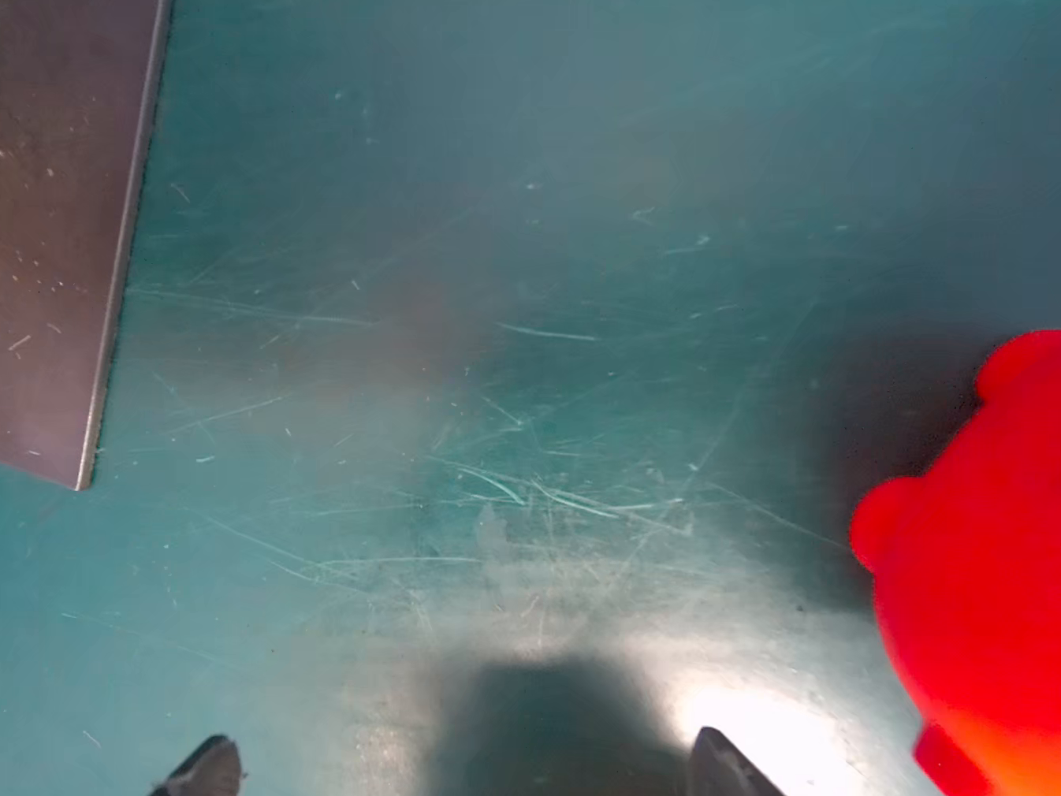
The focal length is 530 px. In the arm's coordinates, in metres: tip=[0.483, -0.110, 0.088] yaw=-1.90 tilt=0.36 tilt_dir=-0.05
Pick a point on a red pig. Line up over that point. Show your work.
Red pig: at (1053, 585)
Spot straight below the gripper: (484, 565)
Offset right in the picture ≈ 0.102 m
Offset up in the picture ≈ 0.025 m (measured in the arm's xy plane; from this camera angle, the point appears below the landing spot)
Picture right, in the arm's axes = (cos(yaw), sin(yaw)) = (cos(-1.90), sin(-1.90)) = (-0.323, -0.946)
Picture up, in the arm's axes = (-sin(yaw), cos(yaw)) = (0.946, -0.323)
Move = offset right × picture right + offset up × picture up = 0.102 × (-0.323, -0.946) + 0.025 × (0.946, -0.323) = (-0.009, -0.105) m
Target = tip + move = (0.483, -0.110) + (-0.009, -0.105) = (0.474, -0.215) m
Distance to move = √((-0.009)² + (-0.105)²) = 0.105 m
Lined up before moving (within 0.02 m)? 0.105 ≥ 0.02, so no
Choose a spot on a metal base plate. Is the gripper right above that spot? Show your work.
Metal base plate: at (39, 258)
Spot straight below the gripper: (484, 565)
Offset right in the picture ≈ -0.140 m
Offset up in the picture ≈ 0.091 m
Picture right, in the arm's axes = (cos(yaw), sin(yaw)) = (cos(-1.90), sin(-1.90)) = (-0.323, -0.946)
Picture up, in the arm's axes = (-sin(yaw), cos(yaw)) = (0.946, -0.323)
Move = offset right × picture right + offset up × picture up = -0.140 × (-0.323, -0.946) + 0.091 × (0.946, -0.323) = (0.131, 0.103) m
Target = tip + move = (0.483, -0.110) + (0.131, 0.103) = (0.614, -0.007) m
Distance to move = √(0.131² + 0.103²) = 0.167 m
Lined up (within 0.02 m)? 0.167 ≥ 0.02, so no
